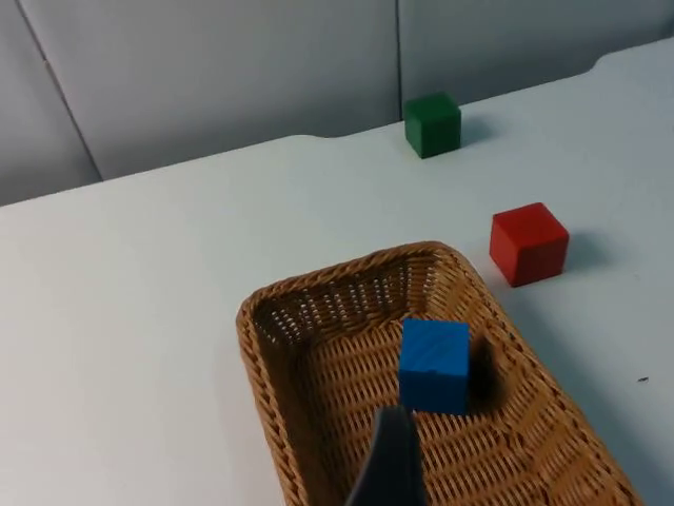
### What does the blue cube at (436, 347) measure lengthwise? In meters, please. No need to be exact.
0.07m

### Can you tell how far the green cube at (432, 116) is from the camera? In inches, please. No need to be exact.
28in

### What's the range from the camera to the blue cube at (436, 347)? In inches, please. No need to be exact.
19in

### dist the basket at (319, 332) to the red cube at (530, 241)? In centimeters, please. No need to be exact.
20cm

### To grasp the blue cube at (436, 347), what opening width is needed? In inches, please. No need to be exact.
2in

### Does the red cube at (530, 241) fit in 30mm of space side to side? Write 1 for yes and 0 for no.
0

